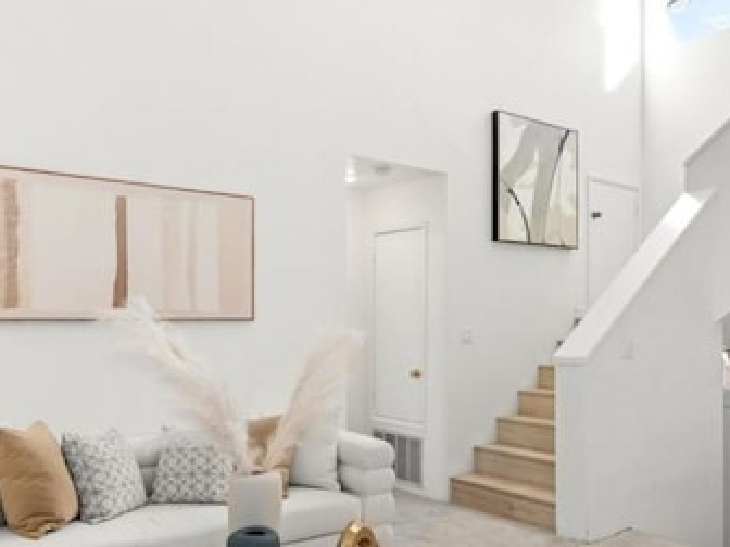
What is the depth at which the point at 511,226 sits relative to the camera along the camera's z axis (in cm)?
564

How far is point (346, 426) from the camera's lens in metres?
5.35

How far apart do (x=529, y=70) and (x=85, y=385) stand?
3911mm

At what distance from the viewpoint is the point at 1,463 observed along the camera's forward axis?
304 cm

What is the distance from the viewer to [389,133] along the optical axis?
5076mm

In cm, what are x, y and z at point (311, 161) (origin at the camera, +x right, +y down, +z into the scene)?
(-31, -67, 471)

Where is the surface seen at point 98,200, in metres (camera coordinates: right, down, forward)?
(-1.30, -0.35, 3.91)

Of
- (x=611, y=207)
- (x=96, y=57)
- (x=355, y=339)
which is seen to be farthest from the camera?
(x=611, y=207)

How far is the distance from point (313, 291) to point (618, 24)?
389cm

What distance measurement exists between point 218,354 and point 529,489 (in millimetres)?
2119

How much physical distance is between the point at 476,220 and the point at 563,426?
1830 mm

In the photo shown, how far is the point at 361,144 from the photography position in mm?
4937

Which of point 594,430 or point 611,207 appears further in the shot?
point 611,207

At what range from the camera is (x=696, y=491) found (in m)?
4.77

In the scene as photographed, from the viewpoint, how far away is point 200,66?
4.30 meters

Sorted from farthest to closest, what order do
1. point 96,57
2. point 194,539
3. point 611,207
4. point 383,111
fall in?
1. point 611,207
2. point 383,111
3. point 96,57
4. point 194,539

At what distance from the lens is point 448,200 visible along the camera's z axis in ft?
17.6

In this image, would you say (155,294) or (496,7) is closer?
(155,294)

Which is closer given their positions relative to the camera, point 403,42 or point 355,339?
point 355,339

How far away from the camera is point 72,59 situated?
388 cm

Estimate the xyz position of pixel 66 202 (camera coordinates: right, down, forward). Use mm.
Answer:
(-1425, -333, 3819)

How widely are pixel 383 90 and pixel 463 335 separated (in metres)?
1.75

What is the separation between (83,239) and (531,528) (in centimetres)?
294
